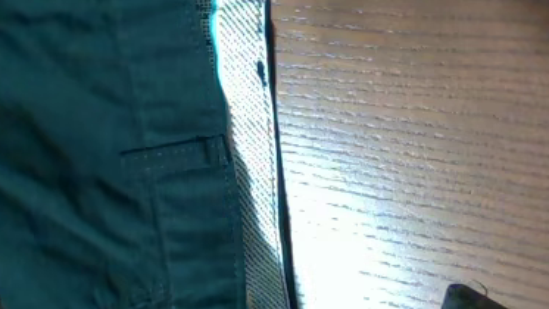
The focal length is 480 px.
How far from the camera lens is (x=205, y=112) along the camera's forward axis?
19.1cm

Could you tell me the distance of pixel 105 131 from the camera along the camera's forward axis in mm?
203

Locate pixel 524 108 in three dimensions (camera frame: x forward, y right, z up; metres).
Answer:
(0.171, 0.083, 0.016)

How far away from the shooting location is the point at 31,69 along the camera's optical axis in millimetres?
204

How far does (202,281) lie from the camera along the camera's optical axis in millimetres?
200

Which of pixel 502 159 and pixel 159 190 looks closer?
pixel 502 159

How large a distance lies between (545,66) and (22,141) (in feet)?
0.694

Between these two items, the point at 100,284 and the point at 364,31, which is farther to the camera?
the point at 100,284

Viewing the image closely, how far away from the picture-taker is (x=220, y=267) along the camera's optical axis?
197mm

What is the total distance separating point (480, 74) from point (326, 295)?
10.5 cm

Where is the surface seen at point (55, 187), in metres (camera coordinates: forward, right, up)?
(0.211, -0.102, -0.015)

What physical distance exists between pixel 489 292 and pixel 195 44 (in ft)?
0.481

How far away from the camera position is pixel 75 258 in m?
0.214

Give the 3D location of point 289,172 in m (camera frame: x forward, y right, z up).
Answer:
(0.197, 0.005, -0.007)

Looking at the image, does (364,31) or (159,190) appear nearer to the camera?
(364,31)

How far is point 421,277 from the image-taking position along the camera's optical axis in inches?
7.66

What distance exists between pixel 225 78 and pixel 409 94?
69 mm

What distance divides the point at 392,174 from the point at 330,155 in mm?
24

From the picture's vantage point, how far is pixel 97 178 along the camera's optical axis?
0.207m

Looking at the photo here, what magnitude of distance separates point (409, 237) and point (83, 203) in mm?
140

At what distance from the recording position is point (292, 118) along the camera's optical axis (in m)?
0.191
